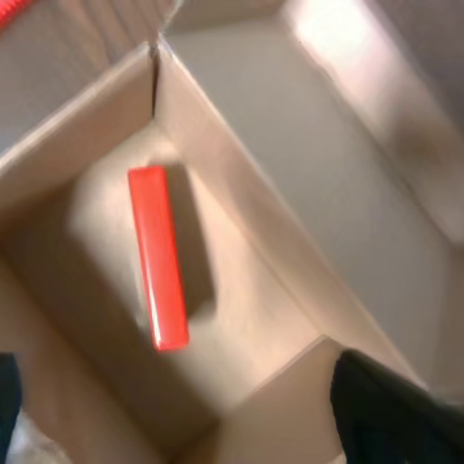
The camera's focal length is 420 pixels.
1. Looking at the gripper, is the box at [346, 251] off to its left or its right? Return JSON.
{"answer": "right"}
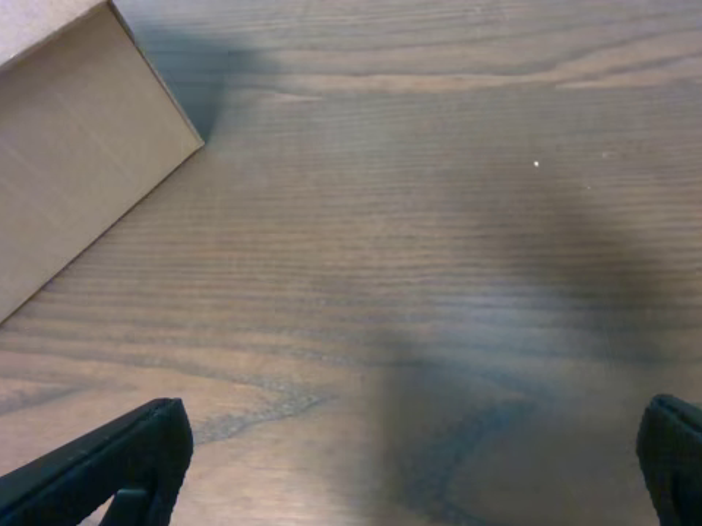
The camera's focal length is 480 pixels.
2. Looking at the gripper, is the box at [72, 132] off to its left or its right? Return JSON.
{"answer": "left"}
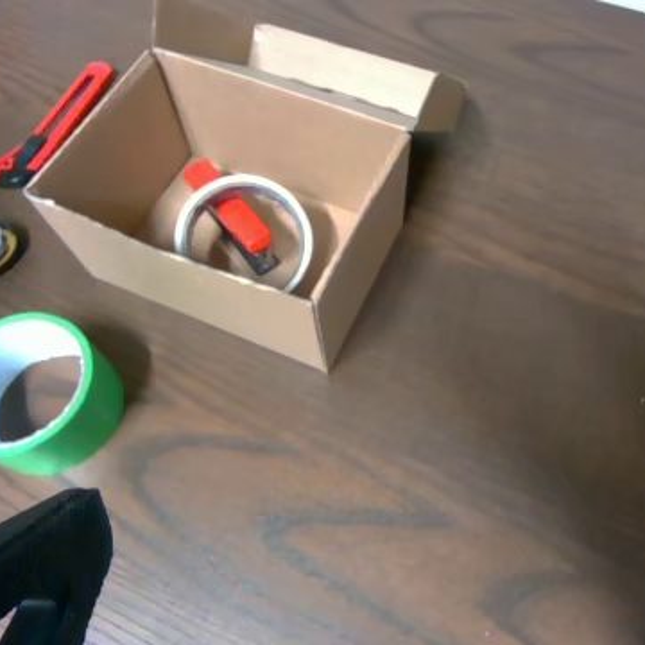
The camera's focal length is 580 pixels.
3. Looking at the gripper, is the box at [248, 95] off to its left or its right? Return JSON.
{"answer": "left"}
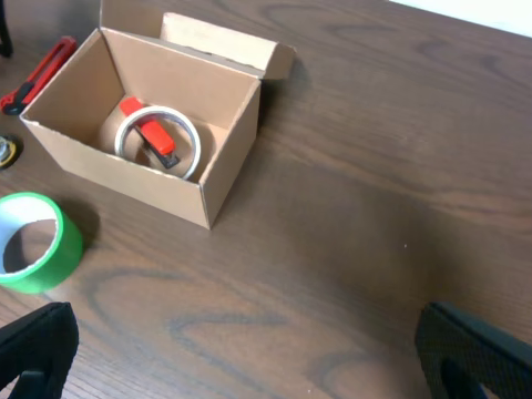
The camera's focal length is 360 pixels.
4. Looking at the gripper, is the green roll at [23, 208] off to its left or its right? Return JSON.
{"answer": "left"}
